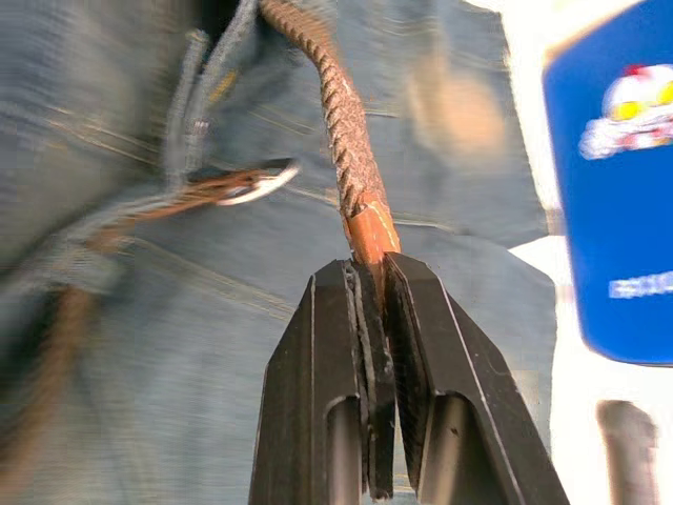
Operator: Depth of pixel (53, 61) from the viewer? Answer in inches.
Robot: Roughly 7.3in.
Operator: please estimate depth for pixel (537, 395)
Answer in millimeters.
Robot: Roughly 380mm.
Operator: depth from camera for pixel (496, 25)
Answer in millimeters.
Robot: Roughly 497mm.
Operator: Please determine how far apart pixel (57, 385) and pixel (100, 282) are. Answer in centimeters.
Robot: Roughly 4.5cm.
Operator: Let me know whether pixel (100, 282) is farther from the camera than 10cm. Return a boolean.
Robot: True
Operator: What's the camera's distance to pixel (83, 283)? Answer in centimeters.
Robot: Roughly 17.9cm.
